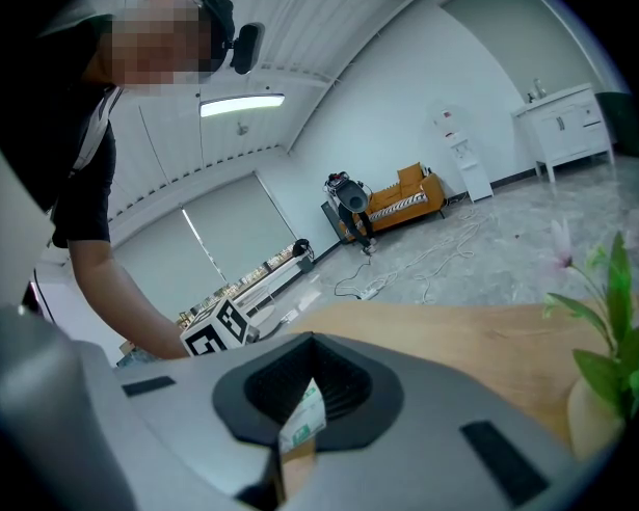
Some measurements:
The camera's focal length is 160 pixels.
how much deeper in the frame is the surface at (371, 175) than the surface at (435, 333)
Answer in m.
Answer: Just about 2.44 m.
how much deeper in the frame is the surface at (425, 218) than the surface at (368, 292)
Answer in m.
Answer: Just about 0.77 m.
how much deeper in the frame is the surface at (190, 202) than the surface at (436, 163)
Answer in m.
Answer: Just about 0.72 m.
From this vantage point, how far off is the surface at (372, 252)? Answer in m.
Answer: Around 2.18 m.
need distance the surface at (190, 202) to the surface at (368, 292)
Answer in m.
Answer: approx 3.52 m
